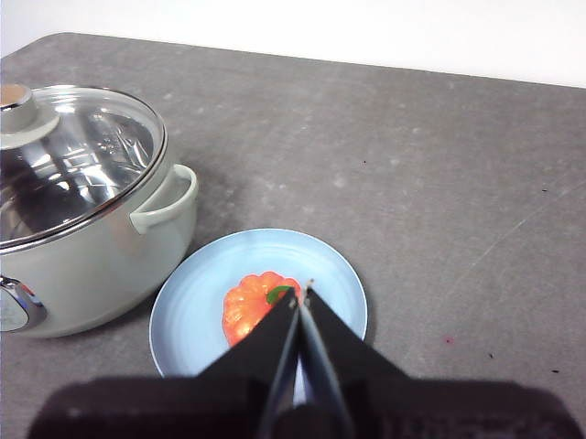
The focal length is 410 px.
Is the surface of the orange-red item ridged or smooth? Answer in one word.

Ridged

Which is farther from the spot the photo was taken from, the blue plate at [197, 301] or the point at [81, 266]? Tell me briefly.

The blue plate is farther.

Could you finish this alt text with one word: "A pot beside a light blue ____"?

Plate

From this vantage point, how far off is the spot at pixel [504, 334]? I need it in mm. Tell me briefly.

Around 382 mm.

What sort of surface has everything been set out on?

A dark grey-brown tabletop

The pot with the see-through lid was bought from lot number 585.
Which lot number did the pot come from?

The pot came from lot number 585.

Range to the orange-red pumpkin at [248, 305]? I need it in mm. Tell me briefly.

Around 346 mm.

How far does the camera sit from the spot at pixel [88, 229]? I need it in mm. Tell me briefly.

Approximately 316 mm.

